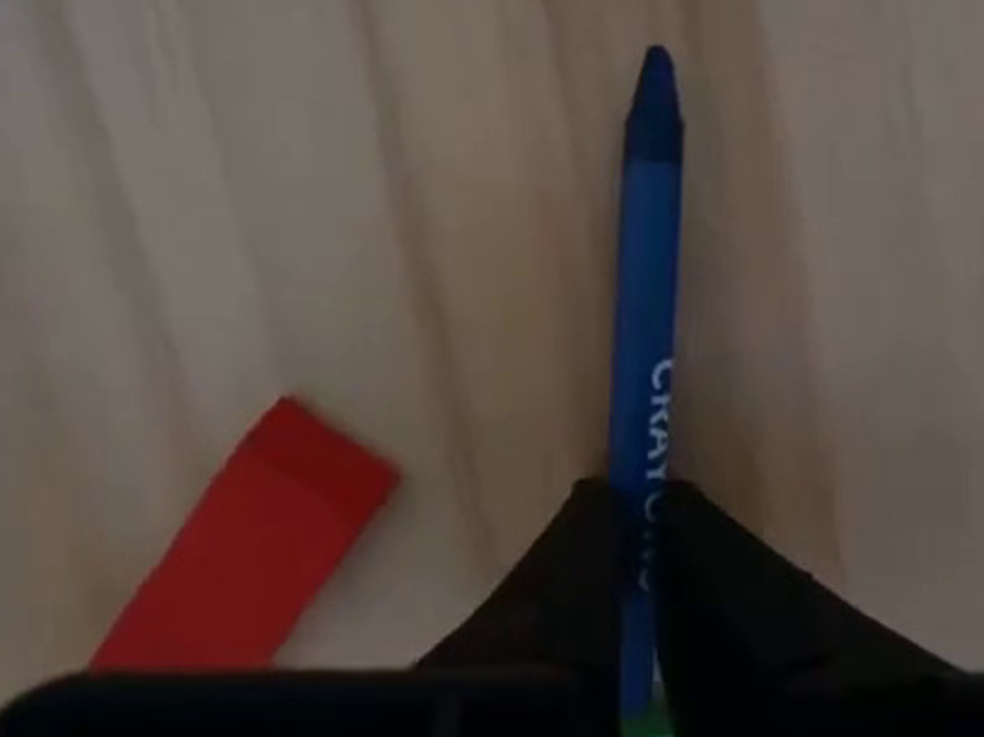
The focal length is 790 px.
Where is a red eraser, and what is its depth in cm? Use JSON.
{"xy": [298, 489], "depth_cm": 9.9}
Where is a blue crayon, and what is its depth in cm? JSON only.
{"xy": [653, 126], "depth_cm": 8.9}
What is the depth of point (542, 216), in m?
0.102
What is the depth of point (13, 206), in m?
0.100
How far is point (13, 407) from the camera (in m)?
0.103
